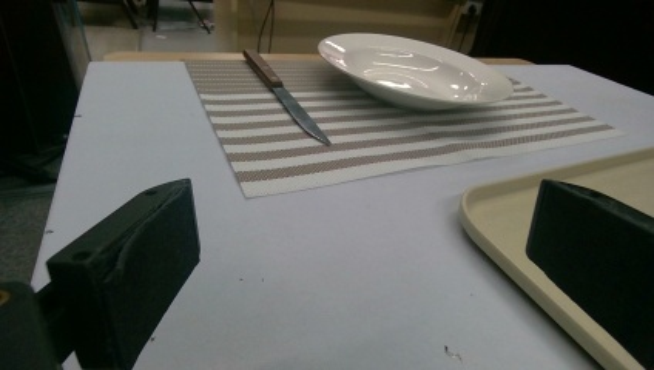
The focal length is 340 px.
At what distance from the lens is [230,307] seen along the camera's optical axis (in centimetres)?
14.4

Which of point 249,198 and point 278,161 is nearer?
point 249,198

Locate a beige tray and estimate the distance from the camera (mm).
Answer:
(511, 224), 214 mm

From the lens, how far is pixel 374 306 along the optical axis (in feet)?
0.50

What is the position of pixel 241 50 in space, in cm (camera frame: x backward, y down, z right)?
(-144.9, -58.8, -37.3)

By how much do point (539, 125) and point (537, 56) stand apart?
44.50 inches

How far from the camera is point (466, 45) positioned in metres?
1.74

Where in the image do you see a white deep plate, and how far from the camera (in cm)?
(412, 70), 42.4 cm

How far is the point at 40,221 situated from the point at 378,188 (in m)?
1.17

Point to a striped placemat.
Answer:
(401, 142)

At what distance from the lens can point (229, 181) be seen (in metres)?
0.21

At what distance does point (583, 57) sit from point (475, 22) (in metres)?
0.69

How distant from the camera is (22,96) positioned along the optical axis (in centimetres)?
104.5

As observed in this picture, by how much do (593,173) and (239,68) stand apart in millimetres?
357

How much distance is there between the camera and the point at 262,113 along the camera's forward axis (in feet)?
0.95

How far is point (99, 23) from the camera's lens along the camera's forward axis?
98.14 inches

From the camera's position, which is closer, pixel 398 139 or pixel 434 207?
pixel 434 207

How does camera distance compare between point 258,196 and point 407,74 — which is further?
point 407,74

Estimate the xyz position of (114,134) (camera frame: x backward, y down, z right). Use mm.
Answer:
(-234, -36, -149)

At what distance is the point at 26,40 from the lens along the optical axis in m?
1.05

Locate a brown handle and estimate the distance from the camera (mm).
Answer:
(264, 71), 352 mm
